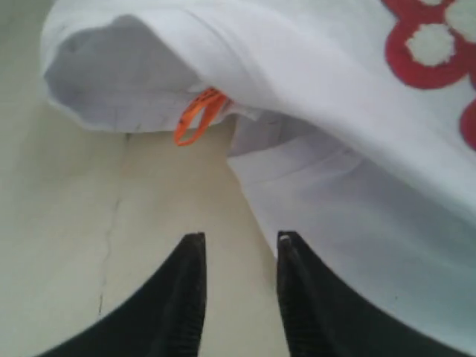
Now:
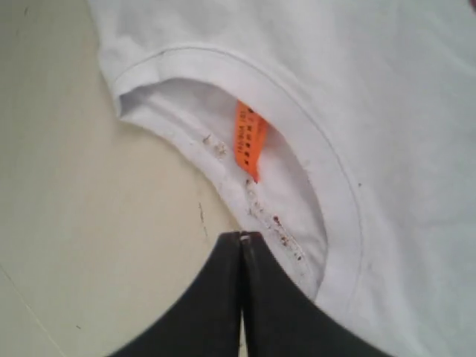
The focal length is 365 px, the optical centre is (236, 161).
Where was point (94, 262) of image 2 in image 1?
out of view
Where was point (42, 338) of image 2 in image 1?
out of view
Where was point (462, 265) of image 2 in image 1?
out of view
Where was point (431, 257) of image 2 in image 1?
out of view
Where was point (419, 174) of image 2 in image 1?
hidden
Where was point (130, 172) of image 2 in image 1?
[30, 257]
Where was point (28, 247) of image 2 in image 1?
out of view
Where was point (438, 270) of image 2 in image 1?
out of view
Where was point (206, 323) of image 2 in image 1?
on the gripper
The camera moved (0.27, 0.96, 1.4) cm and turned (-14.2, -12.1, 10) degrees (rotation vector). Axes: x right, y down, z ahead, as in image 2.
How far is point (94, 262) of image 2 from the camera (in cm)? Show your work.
Same point in image 1: out of view, so can't triangulate
Depth ≈ 32.0 cm
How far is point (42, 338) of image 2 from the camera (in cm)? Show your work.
Same point in image 1: out of view, so can't triangulate
Depth ≈ 40.1 cm
